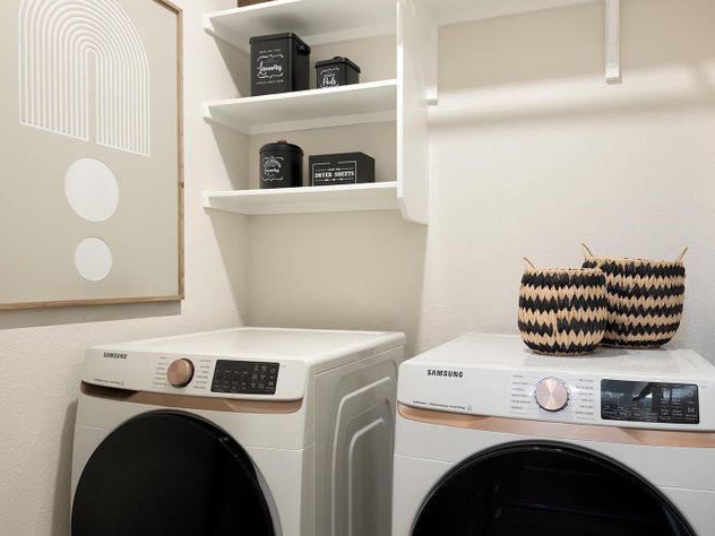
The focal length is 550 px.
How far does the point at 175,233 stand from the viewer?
182cm

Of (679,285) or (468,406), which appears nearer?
(468,406)

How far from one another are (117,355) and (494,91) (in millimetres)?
1383

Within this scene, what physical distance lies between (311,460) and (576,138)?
1.25 m

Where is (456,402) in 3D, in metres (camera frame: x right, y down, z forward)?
(0.20, 0.27, 1.09)

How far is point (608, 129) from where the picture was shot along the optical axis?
5.47ft

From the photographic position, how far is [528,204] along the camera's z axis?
69.2 inches

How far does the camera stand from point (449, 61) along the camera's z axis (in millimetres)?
1892

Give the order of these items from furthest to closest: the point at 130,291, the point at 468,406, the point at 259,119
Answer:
the point at 259,119 → the point at 130,291 → the point at 468,406

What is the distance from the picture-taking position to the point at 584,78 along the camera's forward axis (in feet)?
5.60

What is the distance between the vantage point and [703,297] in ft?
5.09

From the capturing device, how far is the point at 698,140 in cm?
157

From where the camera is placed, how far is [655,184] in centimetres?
161

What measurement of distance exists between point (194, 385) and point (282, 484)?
1.02 feet

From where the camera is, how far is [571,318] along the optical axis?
3.87ft

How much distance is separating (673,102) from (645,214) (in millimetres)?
337

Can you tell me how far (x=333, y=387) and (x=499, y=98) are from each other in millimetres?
1110

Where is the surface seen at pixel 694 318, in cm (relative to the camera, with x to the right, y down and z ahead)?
(99, 15, 156)

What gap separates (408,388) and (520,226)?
85 centimetres

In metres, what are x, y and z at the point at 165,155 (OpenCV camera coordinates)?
(-0.59, -0.35, 1.78)

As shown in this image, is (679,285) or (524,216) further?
(524,216)

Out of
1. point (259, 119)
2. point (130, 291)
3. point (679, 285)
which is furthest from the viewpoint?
point (259, 119)

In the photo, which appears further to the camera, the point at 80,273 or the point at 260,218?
the point at 260,218
